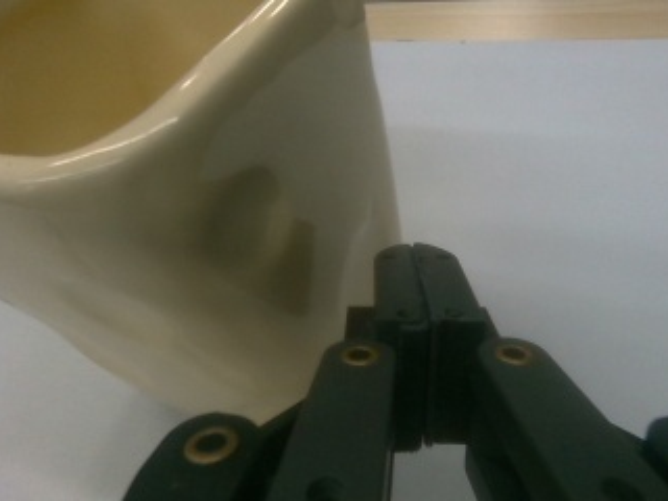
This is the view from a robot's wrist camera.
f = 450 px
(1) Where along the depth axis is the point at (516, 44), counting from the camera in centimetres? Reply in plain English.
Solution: The point at (516, 44) sits 25.5 cm from the camera.
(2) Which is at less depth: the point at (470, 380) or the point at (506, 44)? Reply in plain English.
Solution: Between the point at (470, 380) and the point at (506, 44), the one that comes first in depth is the point at (470, 380).
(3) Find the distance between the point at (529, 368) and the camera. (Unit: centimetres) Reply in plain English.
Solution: The estimated depth of the point at (529, 368) from the camera is 6.5 cm.
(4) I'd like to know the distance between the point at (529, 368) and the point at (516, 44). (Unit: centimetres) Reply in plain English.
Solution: In the real scene, the point at (529, 368) and the point at (516, 44) are separated by 24.7 cm, point to point.
